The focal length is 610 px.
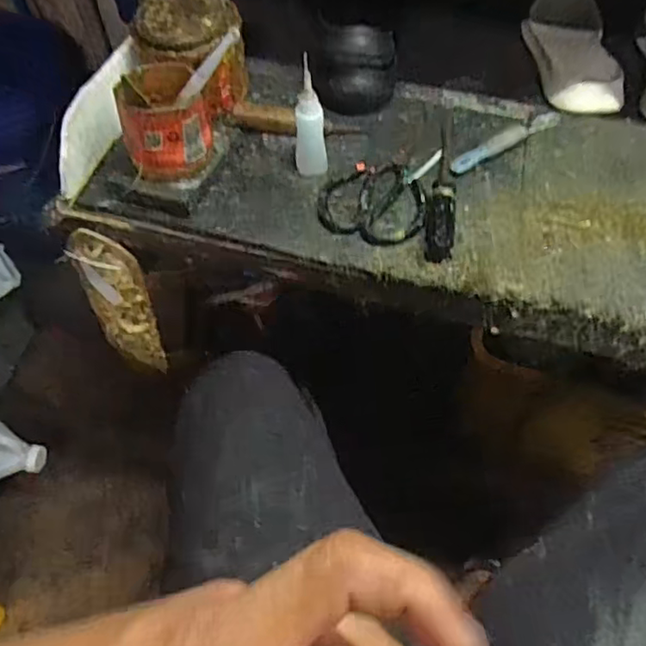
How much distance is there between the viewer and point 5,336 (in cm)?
115.4

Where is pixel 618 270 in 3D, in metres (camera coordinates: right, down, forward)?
(0.256, -0.045, 0.533)

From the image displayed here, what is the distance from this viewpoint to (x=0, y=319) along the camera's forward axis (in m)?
1.15

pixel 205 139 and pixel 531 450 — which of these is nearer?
pixel 205 139

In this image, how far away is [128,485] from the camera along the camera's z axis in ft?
3.40

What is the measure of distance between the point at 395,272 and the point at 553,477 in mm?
542

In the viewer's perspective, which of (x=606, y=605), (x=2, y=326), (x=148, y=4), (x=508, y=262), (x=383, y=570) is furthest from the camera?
(x=2, y=326)

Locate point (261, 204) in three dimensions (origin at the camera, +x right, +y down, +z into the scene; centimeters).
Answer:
(-6.0, -11.5, 59.6)

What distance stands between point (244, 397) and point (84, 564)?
58.1cm

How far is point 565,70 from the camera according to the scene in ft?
2.26

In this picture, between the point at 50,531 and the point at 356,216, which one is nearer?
the point at 356,216

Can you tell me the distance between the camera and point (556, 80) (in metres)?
0.68

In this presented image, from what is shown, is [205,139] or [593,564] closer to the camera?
[593,564]

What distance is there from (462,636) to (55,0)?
4.176 feet

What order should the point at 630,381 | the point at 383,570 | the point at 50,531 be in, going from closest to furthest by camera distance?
1. the point at 383,570
2. the point at 630,381
3. the point at 50,531

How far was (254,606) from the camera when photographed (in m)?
0.17

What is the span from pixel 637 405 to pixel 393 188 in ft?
1.68

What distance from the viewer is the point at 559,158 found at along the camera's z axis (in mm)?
619

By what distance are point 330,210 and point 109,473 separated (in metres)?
0.71

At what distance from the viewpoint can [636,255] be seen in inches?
21.31

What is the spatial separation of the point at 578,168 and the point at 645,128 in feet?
0.34

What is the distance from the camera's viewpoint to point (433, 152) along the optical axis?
24.62 inches

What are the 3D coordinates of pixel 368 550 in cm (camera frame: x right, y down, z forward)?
(1.2, 6.3, 17.0)
